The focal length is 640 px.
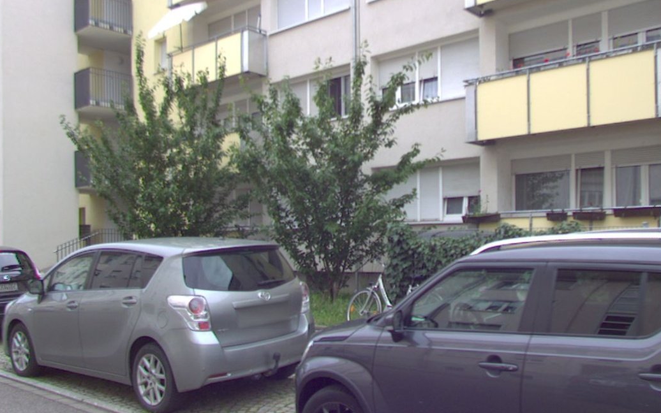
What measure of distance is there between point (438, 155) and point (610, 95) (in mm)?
4255

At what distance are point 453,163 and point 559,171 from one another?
7.61 feet

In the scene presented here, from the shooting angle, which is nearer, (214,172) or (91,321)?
(91,321)

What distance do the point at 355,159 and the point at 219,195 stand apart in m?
6.30

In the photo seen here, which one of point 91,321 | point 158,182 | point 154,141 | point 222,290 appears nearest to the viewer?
point 222,290

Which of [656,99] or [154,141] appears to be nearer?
[656,99]

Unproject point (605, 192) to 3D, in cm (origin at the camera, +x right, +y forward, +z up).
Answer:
(553, 1273, 26)

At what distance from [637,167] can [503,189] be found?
2.68m

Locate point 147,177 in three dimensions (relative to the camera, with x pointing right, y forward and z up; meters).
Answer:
(-4.70, 16.55, 0.72)

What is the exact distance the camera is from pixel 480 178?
1411 cm

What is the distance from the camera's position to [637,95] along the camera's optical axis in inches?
432

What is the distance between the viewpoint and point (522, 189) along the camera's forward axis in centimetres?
1437

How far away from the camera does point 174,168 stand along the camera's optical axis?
18.0 metres

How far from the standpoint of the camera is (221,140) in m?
17.9

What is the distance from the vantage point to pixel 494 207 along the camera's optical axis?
13.6 m

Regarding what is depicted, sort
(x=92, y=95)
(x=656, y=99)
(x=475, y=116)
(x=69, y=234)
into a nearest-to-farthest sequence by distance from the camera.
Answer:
(x=656, y=99), (x=475, y=116), (x=69, y=234), (x=92, y=95)

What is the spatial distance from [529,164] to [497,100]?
1.87m

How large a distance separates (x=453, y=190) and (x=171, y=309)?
32.7ft

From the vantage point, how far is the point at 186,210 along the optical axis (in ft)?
58.5

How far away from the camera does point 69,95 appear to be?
23.2 meters

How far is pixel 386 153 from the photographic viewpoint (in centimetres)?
1565

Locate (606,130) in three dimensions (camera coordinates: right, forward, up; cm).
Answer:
(527, 1210, 141)
